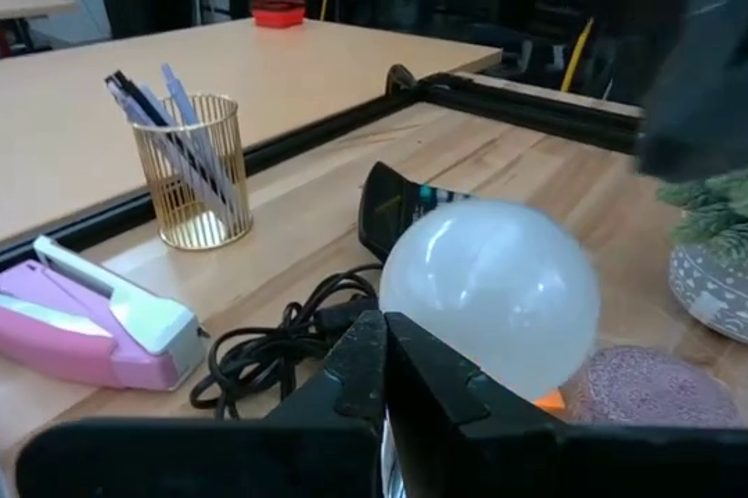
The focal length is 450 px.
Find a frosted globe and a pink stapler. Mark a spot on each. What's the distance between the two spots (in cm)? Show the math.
Frosted globe: pixel (488, 275), depth ≈ 11.9 cm
Pink stapler: pixel (69, 318), depth ≈ 24.5 cm
Offset across the image ≈ 18.7 cm
Depth offset = 24.5 − 11.9 = 12.6 cm
Total distance = √(offset across the image² + depth offset²) = √(18.7² + 12.6²) = 22.5 cm
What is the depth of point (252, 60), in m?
0.869
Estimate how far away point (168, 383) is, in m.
0.236
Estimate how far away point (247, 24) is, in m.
1.196
